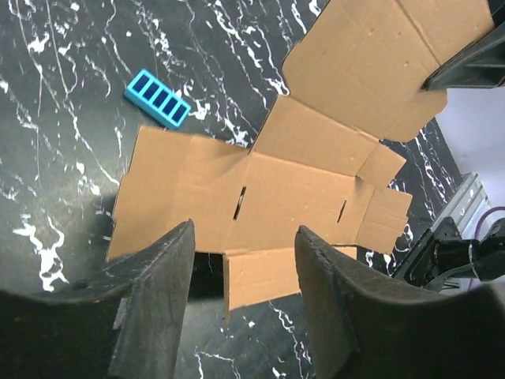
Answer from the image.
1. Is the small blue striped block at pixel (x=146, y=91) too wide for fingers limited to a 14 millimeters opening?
Yes.
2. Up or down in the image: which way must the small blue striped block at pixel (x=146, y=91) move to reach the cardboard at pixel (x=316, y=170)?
Down.
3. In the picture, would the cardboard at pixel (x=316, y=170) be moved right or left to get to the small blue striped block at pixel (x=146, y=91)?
Left.
